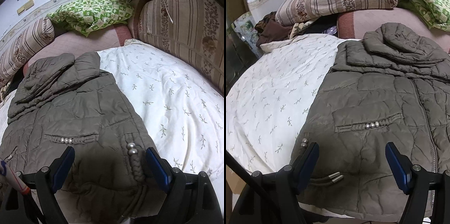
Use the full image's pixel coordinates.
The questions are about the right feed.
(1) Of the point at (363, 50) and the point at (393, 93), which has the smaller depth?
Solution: The point at (393, 93).
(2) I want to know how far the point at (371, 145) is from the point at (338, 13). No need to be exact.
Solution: Around 762 mm.
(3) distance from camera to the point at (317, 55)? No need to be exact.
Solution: Around 488 mm.
